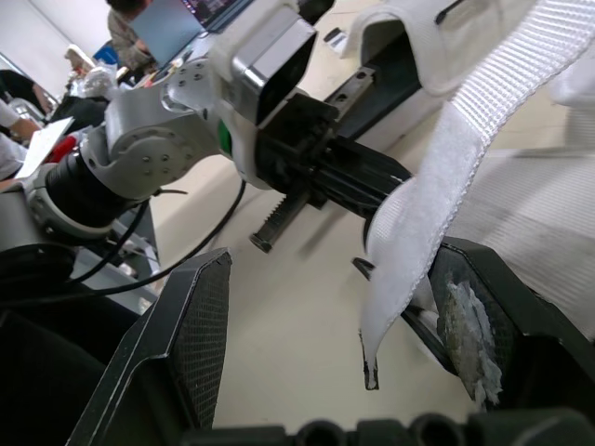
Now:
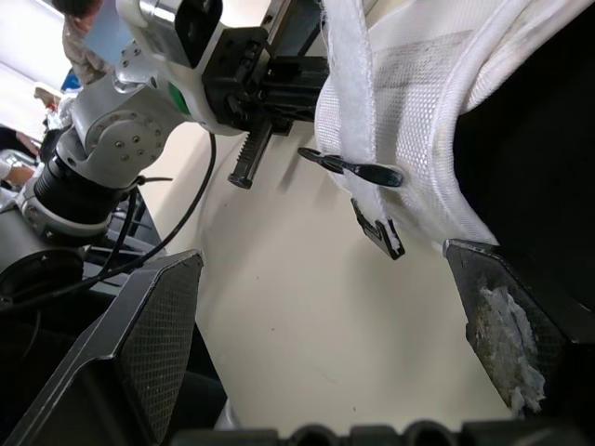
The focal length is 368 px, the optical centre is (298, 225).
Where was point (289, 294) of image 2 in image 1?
[285, 384]
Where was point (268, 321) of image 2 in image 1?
[252, 406]
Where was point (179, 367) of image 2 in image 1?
on the gripper
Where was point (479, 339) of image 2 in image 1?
on the gripper
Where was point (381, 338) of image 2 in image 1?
out of view
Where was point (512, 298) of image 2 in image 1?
on the gripper
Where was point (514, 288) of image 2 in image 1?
on the gripper
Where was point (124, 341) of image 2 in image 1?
on the gripper
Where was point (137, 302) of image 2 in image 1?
on the gripper
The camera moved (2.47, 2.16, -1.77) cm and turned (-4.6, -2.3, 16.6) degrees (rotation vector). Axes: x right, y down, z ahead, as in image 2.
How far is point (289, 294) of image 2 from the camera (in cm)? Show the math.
Same point in image 1: (285, 384)
Lens distortion: small
Corrected for the turn = (285, 384) rotated by (4.6, 2.3, -16.6) degrees = (340, 346)
Disparity in y = 346 - 294 = 52 px
Pixels from centre = 346 - 225 = 121 px
Depth = (focal length × move down - pixels from centre × move ahead) / disparity = (368 × 2.16 - 121 × (-1.77)) / 52 = (794.88 - (-214.17)) / 52 = 1009.05 / 52 = 19.4 cm
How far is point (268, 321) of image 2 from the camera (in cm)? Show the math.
Same point in image 1: (252, 406)
Lens distortion: small
Corrected for the turn = (252, 406) rotated by (4.6, 2.3, -16.6) degrees = (316, 374)
Disparity in y = 374 - 321 = 53 px
Pixels from centre = 374 - 225 = 149 px
Depth = (focal length × move down - pixels from centre × move ahead) / disparity = (368 × 2.16 - 149 × (-1.77)) / 53 = (794.88 - (-263.73)) / 53 = 1058.61 / 53 = 20.0 cm
